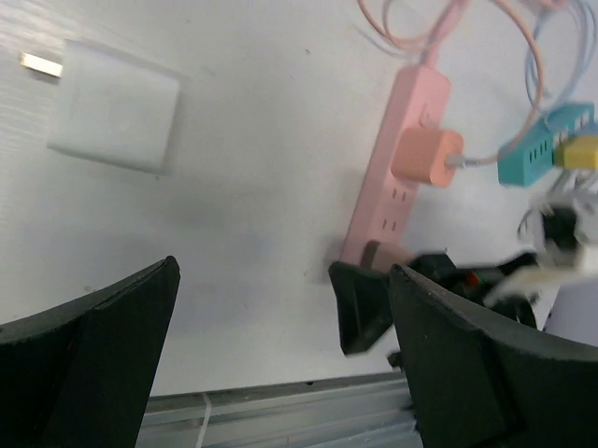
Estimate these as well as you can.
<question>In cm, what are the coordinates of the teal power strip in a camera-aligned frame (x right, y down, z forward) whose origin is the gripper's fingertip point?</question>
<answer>(26.9, -9.0, 26.3)</answer>
